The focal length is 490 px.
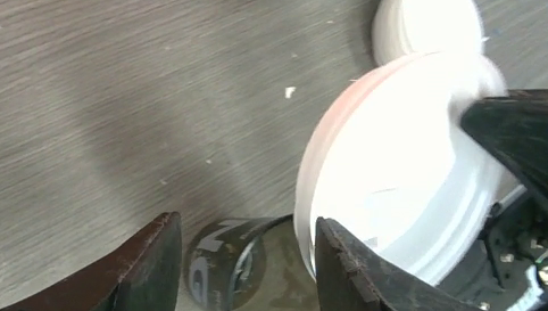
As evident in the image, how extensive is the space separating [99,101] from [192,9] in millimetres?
88

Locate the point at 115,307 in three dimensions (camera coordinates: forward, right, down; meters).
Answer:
(0.079, -0.026, 0.025)

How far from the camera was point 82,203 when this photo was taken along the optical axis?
0.29 meters

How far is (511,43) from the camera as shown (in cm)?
51.6

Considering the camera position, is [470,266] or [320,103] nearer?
[320,103]

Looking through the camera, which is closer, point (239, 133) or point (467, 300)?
point (239, 133)

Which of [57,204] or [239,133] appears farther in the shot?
[239,133]

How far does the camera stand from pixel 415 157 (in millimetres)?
175

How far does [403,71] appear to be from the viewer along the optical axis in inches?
6.11

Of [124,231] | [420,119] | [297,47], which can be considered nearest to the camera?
[420,119]

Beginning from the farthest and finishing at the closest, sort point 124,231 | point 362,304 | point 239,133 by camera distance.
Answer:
point 239,133 → point 124,231 → point 362,304

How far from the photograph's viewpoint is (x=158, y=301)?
0.11 metres

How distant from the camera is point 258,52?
352mm

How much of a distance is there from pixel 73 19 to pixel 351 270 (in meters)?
0.25

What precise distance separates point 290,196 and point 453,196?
19.2cm

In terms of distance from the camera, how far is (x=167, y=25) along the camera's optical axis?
31.6 cm

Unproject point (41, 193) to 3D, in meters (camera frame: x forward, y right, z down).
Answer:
(0.274, -0.133, 0.021)

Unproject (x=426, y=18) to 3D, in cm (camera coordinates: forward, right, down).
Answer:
(38.5, 11.8, -10.5)

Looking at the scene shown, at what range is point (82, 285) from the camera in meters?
0.09

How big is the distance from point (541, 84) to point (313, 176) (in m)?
0.49

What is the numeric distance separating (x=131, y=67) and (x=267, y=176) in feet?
0.40

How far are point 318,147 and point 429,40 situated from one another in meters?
0.27

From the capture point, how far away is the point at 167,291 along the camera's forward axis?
0.12 metres
